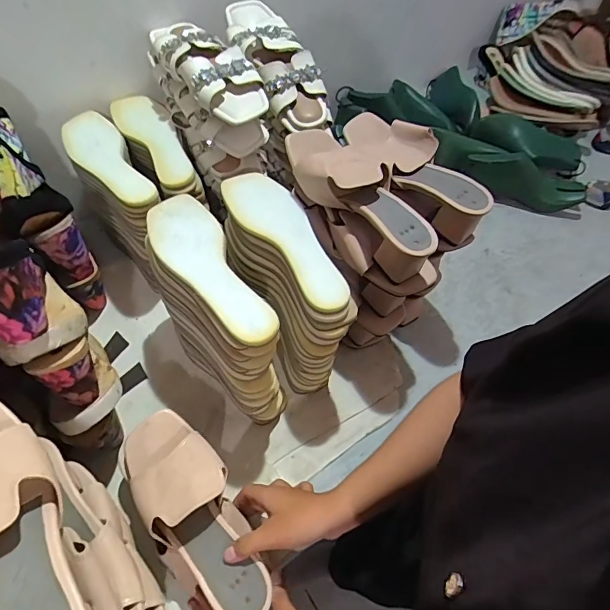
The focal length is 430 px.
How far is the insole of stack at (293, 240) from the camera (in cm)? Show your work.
Edges: (228, 178), (348, 303)
Physical span ≈ 21.2 cm
Apparent span = √((348 − 228)² + (303 − 178)²) = 173 px
Distance from the camera = focal length × physical span / apparent span = 430 × 21.2 / 173 = 52.7 cm
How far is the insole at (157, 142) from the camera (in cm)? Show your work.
Edges: (125, 97), (191, 188)
Physical span ≈ 17.4 cm
Apparent span = √((191 − 125)² + (188 − 97)²) = 112 px
Distance from the camera = focal length × physical span / apparent span = 430 × 17.4 / 112 = 66.8 cm
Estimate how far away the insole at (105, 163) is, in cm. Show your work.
Edges: (75, 116), (136, 207)
Physical span ≈ 15.8 cm
Apparent span = √((136 − 75)² + (207 − 116)²) = 110 px
Distance from the camera = focal length × physical span / apparent span = 430 × 15.8 / 110 = 61.8 cm
